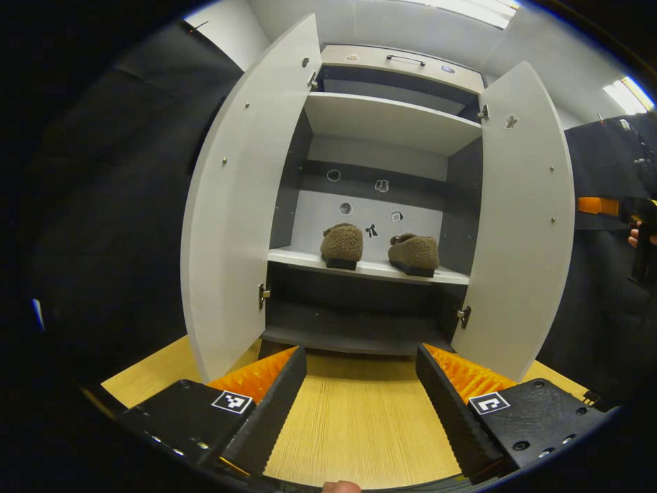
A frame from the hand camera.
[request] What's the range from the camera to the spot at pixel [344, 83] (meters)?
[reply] Close to 0.569 m.
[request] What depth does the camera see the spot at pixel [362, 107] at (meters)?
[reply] Approximately 0.501 m.
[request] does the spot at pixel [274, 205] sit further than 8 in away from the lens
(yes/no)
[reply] yes
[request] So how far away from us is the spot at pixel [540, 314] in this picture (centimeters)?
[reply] It's roughly 22.2 cm from the lens.
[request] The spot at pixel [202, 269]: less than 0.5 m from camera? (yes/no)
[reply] yes
